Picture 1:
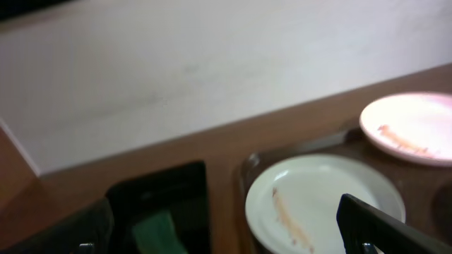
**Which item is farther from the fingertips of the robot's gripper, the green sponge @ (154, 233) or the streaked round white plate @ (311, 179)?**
the streaked round white plate

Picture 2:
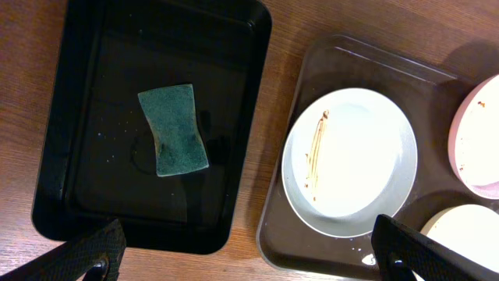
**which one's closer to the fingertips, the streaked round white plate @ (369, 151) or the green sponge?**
the green sponge

